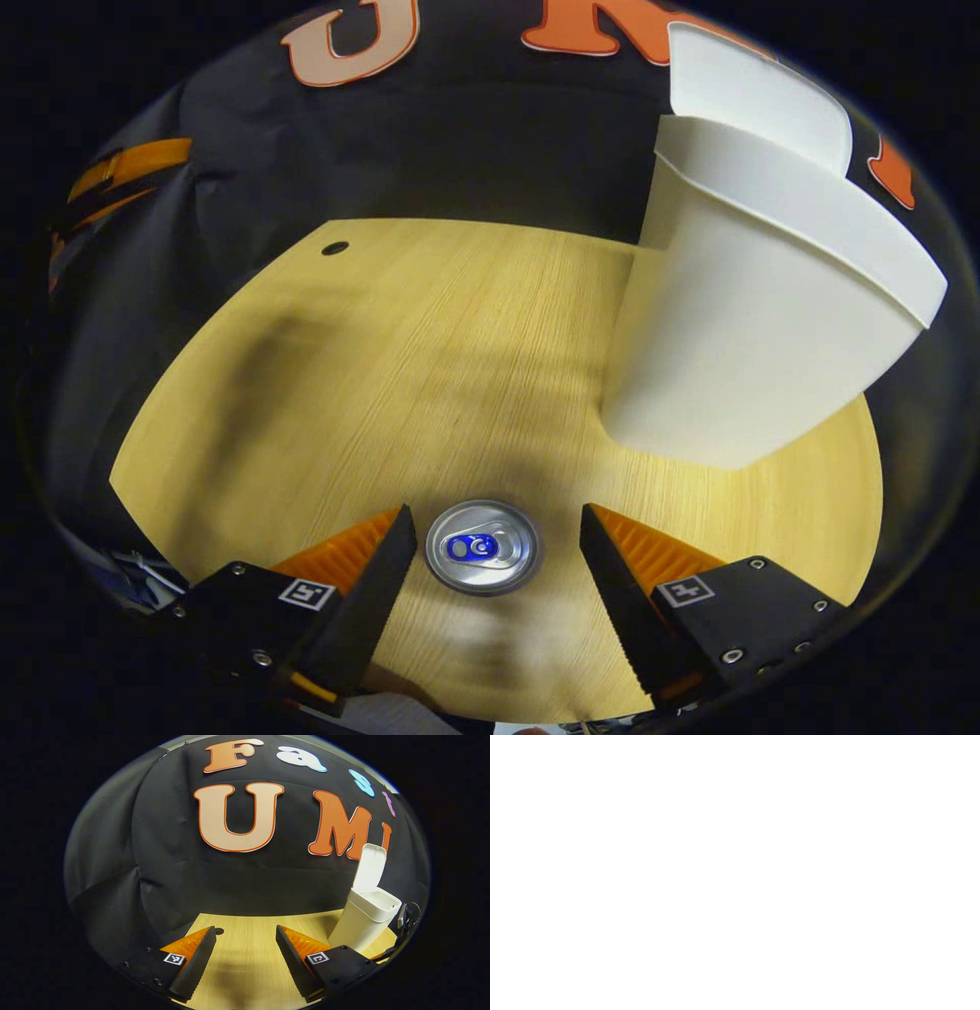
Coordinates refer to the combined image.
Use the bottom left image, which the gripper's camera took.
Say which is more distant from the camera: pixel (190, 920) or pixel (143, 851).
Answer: pixel (190, 920)
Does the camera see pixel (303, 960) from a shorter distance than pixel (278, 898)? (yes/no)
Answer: yes
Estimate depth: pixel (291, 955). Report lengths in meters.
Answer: 0.081
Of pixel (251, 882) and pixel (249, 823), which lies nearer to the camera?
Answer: pixel (249, 823)
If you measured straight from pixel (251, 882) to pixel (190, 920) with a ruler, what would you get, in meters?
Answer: 0.389
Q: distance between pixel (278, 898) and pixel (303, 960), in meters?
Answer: 0.474
